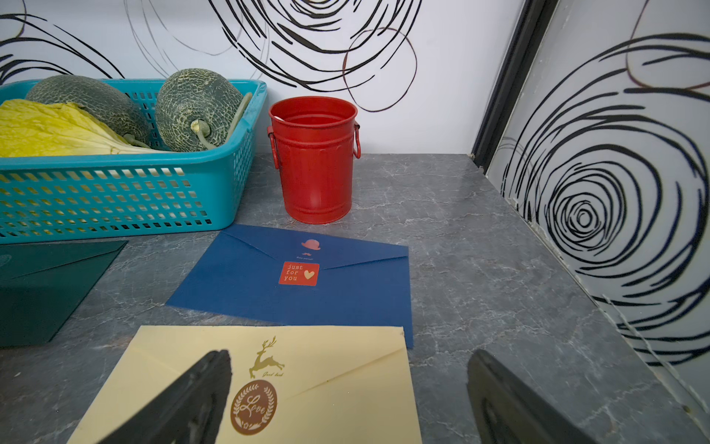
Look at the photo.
how far do I still have to push forward to be even with the red bucket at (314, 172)
A) 28.2 inches B) 7.8 inches C) 14.9 inches D) 53.3 inches
Answer: B)
Along the approach axis, how far is the melons ahead of the jaws?
A) 19.7 inches B) 10.5 inches
Answer: B)
Gripper-frame vertical error to the red bucket?
Answer: up: 0.4 inches
Looking at the gripper, is the red bucket off to its left or its right?
A) left B) right
Answer: A)
How far apart sideways are the gripper tips and the melons, and in what direction?
A) right: 7.4 inches B) left: 7.4 inches
Answer: B)
